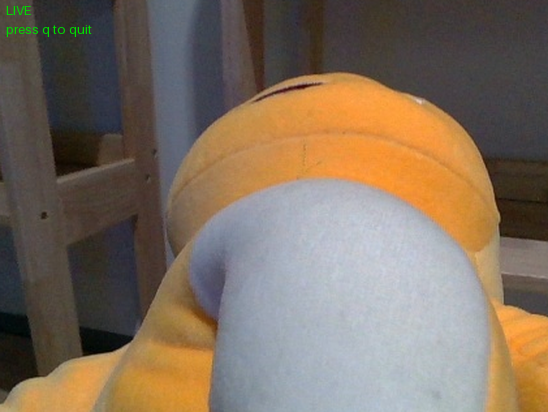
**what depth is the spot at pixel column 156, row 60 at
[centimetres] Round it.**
77 centimeters.

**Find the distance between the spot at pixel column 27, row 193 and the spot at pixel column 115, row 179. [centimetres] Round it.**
15 centimeters.

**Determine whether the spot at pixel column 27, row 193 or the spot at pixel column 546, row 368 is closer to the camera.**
The spot at pixel column 546, row 368.

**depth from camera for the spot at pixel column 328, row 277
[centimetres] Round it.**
7 centimeters.

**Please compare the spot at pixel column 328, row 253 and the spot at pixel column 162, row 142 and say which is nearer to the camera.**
The spot at pixel column 328, row 253.

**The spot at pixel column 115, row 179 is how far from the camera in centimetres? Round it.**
74 centimeters.

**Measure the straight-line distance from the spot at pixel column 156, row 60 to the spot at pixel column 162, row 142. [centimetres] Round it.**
12 centimeters.

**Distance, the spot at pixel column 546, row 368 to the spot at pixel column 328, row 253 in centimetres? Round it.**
7 centimeters.

